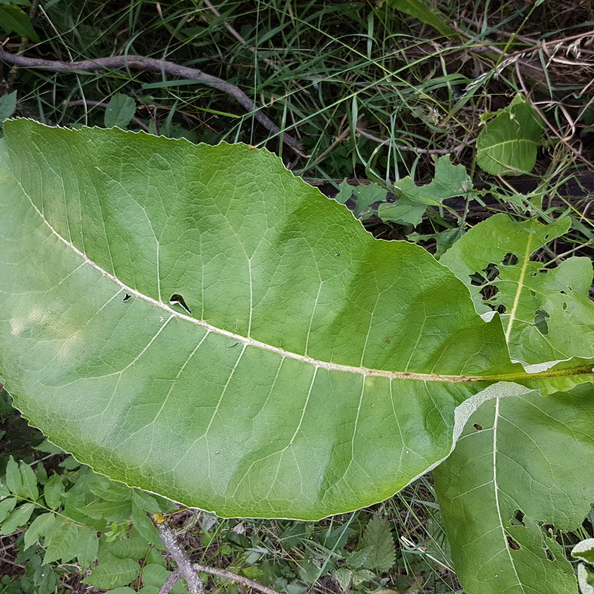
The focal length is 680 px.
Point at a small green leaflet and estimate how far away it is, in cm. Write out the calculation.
Pixel: (511, 139)
Endpoints: (492, 173), (529, 103)
Apparent size = √((529 - 492)² + (173 - 103)²) = 79 px
True size ≈ 5.7 cm
Depth = focal length · true size / apparent size = 680 · 5.7 / 79 = 49.1 cm
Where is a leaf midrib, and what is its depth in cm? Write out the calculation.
Pixel: (255, 341)
Endpoints: (14, 177), (563, 371)
Apparent size = √((563 - 14)² + (371 - 177)²) = 582 px
True size ≈ 32.0 cm
Depth = focal length · true size / apparent size = 680 · 32.0 / 582 = 37.4 cm
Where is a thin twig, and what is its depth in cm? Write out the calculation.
Pixel: (413, 149)
Endpoints: (356, 133), (473, 142)
Apparent size = √((473 - 356)² + (142 - 133)²) = 117 px
True size ≈ 9.2 cm
Depth = focal length · true size / apparent size = 680 · 9.2 / 117 = 53.5 cm
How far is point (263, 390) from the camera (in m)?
0.371
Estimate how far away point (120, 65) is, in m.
0.552
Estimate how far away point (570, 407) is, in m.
0.400
